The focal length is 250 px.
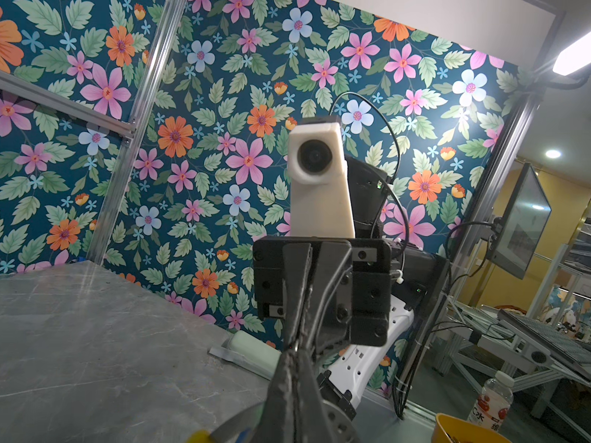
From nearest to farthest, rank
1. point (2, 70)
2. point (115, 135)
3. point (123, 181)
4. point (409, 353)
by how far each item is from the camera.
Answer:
point (2, 70) < point (409, 353) < point (115, 135) < point (123, 181)

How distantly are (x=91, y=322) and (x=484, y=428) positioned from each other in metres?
0.986

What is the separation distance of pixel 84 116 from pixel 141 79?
8.51 inches

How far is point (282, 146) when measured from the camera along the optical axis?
737 mm

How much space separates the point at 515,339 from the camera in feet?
2.096

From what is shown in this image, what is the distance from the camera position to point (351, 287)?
0.164 meters

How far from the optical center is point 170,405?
17.40 inches

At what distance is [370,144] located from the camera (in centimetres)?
70.7

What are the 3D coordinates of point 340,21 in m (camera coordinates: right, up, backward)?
(0.124, 0.525, -0.699)

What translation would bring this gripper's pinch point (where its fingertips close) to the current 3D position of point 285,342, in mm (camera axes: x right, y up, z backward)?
(-4, 3, -13)

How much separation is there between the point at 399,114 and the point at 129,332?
2.792 ft

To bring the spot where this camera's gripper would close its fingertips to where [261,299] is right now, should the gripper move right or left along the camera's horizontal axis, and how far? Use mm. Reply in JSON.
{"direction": "left", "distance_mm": 26}

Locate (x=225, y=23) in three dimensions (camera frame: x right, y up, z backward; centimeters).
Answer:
(-20.7, 55.1, -74.2)

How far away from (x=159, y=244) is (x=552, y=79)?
114.3cm

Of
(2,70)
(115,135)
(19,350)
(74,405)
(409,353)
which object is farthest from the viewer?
(115,135)

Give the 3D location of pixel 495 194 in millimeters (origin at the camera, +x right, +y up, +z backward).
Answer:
(525, 65, -651)

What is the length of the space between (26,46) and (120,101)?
0.227 meters

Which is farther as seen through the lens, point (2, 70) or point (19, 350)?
point (2, 70)

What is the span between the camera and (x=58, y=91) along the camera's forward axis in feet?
1.841

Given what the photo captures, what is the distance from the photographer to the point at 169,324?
0.637 meters

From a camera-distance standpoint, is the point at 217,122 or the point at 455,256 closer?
the point at 455,256

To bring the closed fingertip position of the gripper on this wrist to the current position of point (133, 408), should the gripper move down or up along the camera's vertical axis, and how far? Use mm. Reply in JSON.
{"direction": "down", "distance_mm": 242}

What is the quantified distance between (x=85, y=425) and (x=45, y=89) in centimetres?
62.1

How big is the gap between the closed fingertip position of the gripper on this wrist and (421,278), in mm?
350

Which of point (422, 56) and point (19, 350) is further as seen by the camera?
point (422, 56)

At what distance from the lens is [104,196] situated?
77.6 cm

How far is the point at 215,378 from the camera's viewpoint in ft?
1.765
